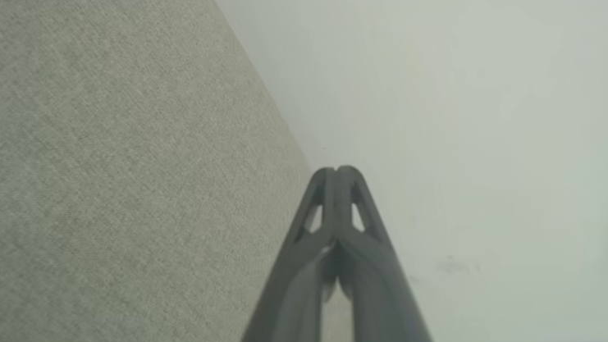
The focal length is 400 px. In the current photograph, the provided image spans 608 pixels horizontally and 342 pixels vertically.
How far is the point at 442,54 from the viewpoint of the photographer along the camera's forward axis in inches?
23.57

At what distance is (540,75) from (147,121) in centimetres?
59.8

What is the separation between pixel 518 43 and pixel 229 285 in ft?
1.813

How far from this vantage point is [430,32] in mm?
581

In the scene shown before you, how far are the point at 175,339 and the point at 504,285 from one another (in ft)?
2.909

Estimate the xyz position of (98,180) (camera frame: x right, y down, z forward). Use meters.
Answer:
(-0.093, 0.004, 0.195)

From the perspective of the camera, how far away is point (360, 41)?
606mm

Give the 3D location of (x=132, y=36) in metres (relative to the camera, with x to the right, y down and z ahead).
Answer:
(-0.099, -0.079, 0.244)

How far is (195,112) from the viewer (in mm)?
277

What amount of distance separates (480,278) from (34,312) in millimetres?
909

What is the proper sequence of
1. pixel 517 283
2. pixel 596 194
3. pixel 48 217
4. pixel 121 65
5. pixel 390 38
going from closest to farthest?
pixel 48 217 → pixel 121 65 → pixel 390 38 → pixel 596 194 → pixel 517 283

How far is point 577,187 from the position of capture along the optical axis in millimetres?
708

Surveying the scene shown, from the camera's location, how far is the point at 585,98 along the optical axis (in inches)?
23.76

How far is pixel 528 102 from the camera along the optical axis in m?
0.623

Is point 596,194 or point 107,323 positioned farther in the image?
point 596,194

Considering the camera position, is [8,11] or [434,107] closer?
[8,11]

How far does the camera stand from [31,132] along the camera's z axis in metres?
0.174

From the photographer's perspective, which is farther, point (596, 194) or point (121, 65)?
point (596, 194)

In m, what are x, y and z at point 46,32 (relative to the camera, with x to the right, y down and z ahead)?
(-0.116, -0.063, 0.191)

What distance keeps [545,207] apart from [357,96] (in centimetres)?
44.2

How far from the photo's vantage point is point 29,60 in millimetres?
181

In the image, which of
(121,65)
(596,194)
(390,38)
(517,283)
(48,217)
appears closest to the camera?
(48,217)

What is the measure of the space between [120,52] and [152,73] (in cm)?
2.4
